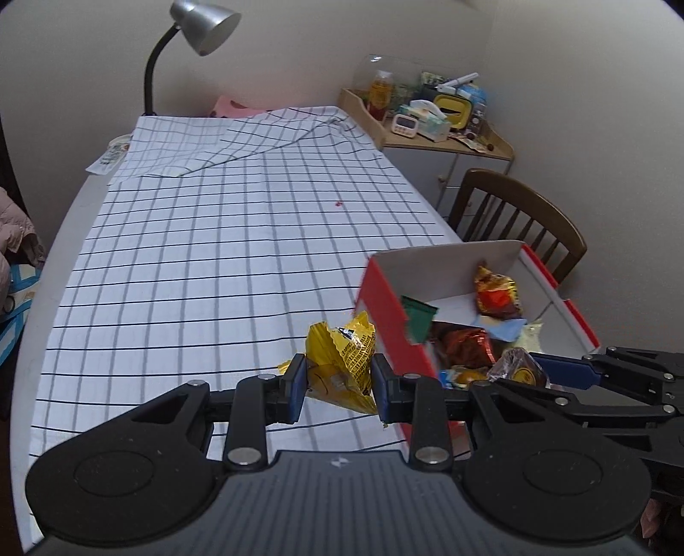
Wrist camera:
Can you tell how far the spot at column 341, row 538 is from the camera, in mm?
39 millimetres
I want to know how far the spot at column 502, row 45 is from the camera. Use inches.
34.8 inches
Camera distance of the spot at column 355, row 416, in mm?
336 millimetres
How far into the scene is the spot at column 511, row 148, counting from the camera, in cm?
102.1 centimetres
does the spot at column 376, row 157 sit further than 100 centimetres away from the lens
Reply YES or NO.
NO
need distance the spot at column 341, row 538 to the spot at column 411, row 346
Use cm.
26.5 centimetres
